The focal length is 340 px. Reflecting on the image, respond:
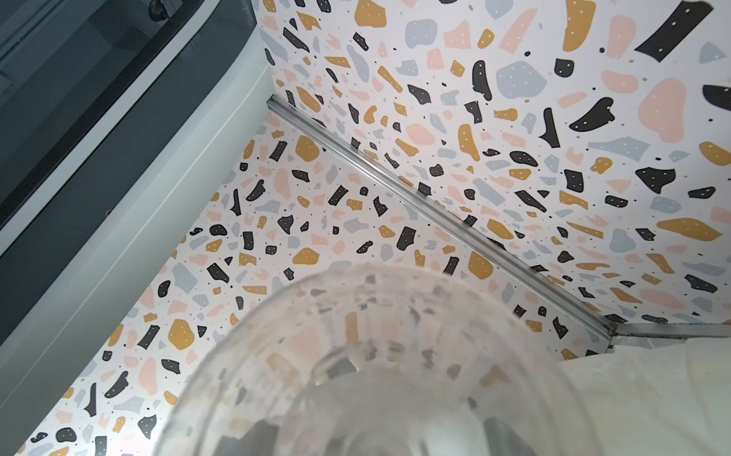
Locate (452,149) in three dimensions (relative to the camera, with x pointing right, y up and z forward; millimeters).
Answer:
(155, 128, 596)

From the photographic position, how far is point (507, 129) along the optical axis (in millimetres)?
484

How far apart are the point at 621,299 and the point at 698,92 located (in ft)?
1.516

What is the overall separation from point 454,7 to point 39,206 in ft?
6.523

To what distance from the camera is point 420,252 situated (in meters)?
0.802

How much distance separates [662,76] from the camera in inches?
12.26

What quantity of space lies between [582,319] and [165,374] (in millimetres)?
954

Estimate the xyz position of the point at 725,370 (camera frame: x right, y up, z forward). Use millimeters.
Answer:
(200, -74, 173)

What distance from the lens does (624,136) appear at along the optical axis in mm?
379

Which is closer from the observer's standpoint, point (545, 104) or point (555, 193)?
point (545, 104)

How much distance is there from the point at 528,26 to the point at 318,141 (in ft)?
1.877

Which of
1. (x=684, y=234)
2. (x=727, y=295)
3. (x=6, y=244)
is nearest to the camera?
(x=684, y=234)

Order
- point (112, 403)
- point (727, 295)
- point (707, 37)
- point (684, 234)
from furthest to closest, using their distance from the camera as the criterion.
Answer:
point (112, 403) → point (727, 295) → point (684, 234) → point (707, 37)

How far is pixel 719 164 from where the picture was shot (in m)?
0.337

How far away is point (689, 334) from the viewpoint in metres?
0.552

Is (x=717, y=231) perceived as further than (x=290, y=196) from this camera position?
No

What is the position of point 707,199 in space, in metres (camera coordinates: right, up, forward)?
(0.397, 0.030, 0.373)

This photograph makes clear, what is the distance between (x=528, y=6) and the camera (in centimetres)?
34.3

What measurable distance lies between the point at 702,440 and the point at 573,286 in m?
0.554

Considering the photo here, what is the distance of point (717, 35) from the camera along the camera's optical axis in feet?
0.871

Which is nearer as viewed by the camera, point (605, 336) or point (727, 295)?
point (727, 295)

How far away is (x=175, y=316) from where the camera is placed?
0.779 metres

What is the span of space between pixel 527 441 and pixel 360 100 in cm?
62.2
